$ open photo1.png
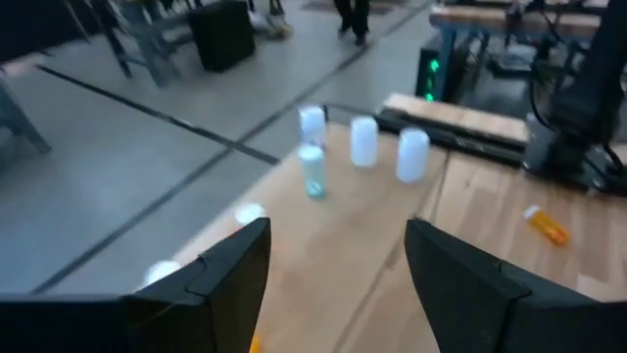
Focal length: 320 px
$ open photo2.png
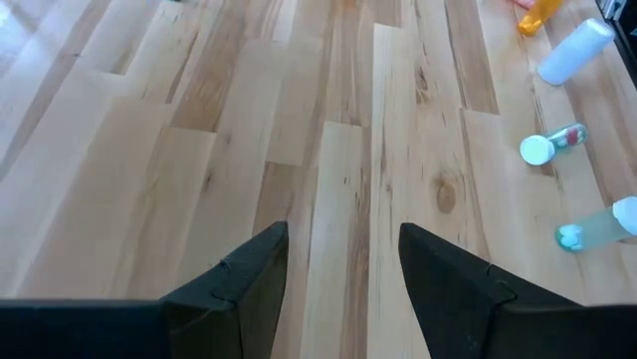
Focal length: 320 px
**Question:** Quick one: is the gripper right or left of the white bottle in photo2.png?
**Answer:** left

